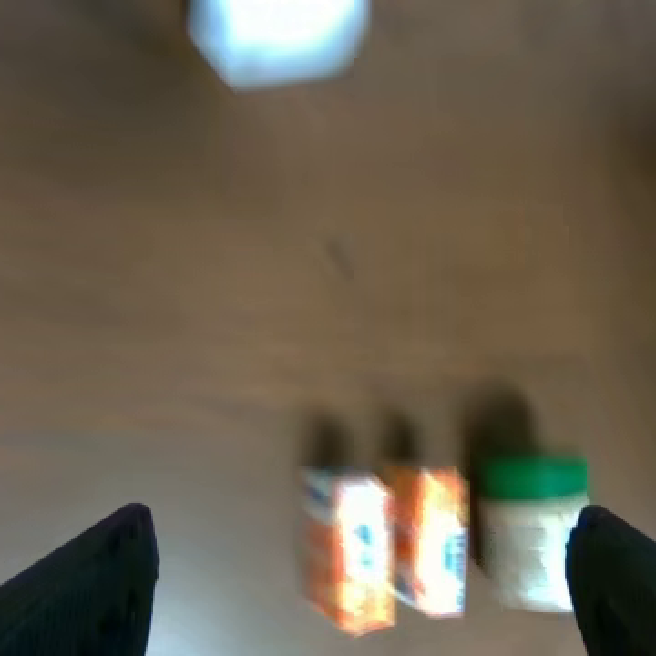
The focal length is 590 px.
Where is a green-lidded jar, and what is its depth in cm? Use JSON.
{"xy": [533, 485], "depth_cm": 34.9}
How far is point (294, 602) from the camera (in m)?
0.338
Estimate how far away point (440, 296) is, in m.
0.406
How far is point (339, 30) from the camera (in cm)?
34.5
